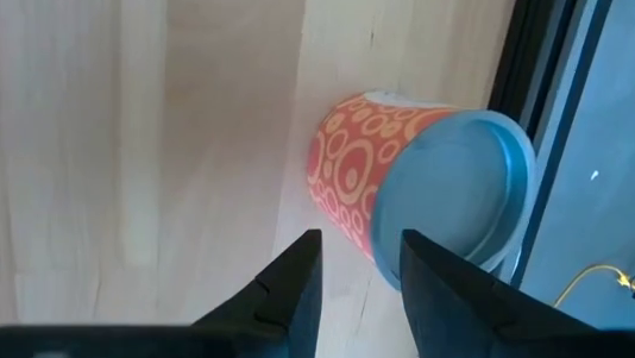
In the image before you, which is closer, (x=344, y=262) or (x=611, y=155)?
(x=344, y=262)

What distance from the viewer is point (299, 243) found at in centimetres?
9.4

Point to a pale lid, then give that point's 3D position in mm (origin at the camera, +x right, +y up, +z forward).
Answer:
(450,196), at (43, -6, 122)

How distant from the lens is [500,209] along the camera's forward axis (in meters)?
0.128

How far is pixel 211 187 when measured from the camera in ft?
0.477

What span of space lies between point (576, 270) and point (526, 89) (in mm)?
2041

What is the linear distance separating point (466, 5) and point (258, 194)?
0.387ft

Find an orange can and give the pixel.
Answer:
(347, 171)

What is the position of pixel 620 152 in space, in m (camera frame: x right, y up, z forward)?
(1.307, 0.113, 1.636)

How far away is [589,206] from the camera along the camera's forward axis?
1.672m

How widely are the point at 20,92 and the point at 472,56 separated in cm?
17.1

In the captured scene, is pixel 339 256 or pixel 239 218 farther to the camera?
pixel 339 256

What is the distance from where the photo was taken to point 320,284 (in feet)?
0.310

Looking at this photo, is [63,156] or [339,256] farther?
[339,256]

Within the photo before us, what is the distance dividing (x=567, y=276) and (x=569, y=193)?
46.3cm

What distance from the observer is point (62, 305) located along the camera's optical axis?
0.138 metres

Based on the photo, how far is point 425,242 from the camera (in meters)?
0.093

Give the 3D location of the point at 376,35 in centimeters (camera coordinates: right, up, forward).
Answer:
(2.3, 5.6, 15.1)

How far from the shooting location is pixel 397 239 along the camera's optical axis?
0.120 meters
